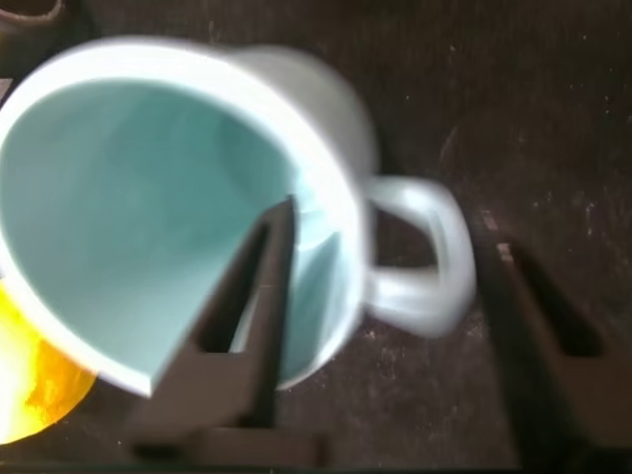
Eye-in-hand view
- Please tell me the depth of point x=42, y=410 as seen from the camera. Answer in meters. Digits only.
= 0.193
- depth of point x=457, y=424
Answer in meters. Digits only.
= 0.199
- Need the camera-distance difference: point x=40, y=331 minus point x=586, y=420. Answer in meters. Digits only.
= 0.123
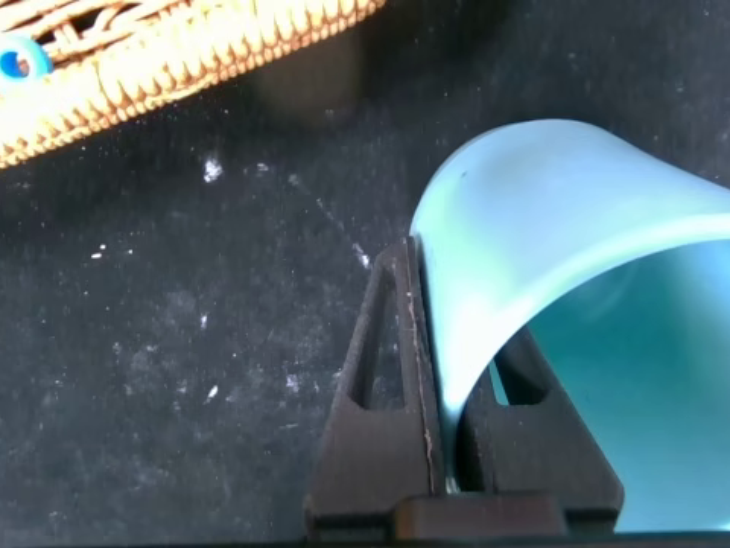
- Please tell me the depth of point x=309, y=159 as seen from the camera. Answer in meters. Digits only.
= 0.154
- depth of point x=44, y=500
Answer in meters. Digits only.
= 0.191
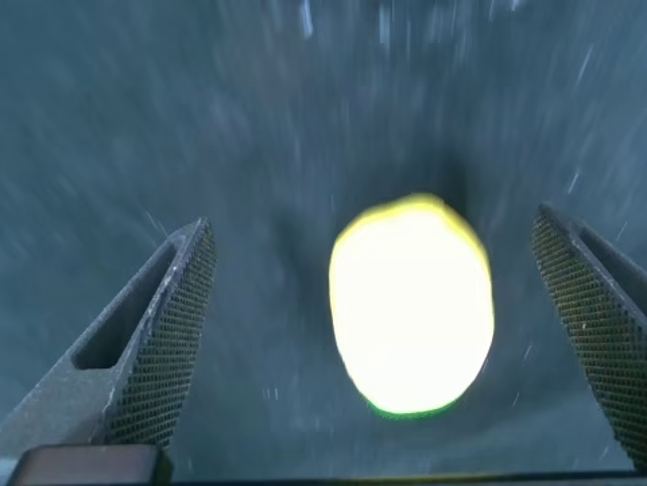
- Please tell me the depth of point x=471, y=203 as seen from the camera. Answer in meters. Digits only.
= 0.185
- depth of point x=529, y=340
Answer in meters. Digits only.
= 0.216
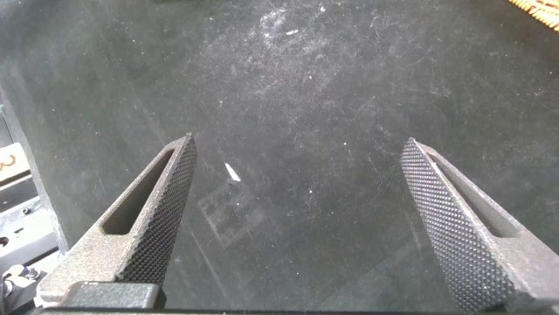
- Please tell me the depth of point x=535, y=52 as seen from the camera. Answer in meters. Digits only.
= 0.217
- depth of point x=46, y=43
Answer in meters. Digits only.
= 0.375
